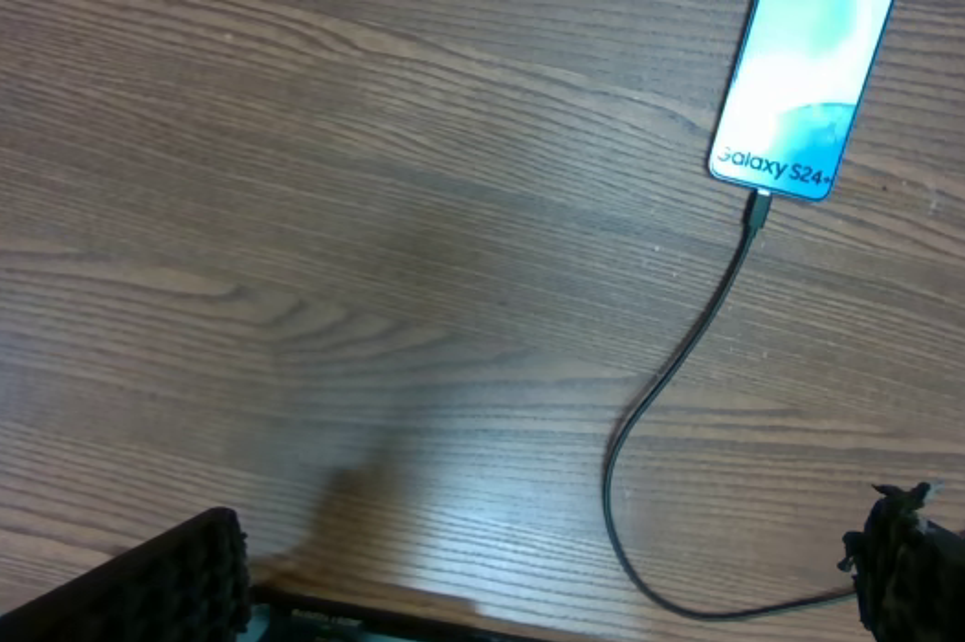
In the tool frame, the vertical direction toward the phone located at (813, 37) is up.
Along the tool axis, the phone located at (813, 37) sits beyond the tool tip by 11.8 inches.
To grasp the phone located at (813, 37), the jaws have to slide right.
